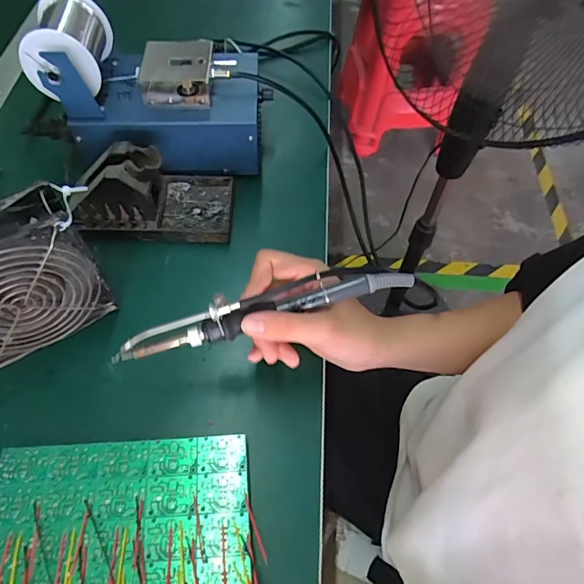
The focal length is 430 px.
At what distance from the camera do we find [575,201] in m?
1.548

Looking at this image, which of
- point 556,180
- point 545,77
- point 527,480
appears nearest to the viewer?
point 527,480

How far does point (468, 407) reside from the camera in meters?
0.311

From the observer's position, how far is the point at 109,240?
0.406 metres

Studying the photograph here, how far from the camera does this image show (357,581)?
515 millimetres

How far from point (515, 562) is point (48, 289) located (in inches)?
13.28

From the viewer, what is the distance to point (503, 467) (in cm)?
24.8

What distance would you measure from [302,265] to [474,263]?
1.202 metres

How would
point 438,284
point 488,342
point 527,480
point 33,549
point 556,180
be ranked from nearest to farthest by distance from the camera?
1. point 527,480
2. point 33,549
3. point 488,342
4. point 438,284
5. point 556,180

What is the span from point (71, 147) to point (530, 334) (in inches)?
16.86

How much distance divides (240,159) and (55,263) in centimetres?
22.1

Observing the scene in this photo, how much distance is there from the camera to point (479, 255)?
140.3 cm

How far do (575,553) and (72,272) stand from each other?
337 millimetres

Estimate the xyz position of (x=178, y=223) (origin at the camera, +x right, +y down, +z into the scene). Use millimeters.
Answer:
(-113, -66, 421)

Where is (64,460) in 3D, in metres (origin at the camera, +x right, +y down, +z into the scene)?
(-0.162, 0.120, 0.291)

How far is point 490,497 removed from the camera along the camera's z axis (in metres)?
0.251

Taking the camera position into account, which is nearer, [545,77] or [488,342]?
[488,342]

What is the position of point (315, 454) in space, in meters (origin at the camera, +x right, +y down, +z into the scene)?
(0.018, 0.127, 0.336)

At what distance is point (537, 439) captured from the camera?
235 mm

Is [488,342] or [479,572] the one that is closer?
[479,572]

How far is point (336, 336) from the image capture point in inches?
11.58

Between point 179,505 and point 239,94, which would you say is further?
point 239,94

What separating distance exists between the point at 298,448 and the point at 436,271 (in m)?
1.114
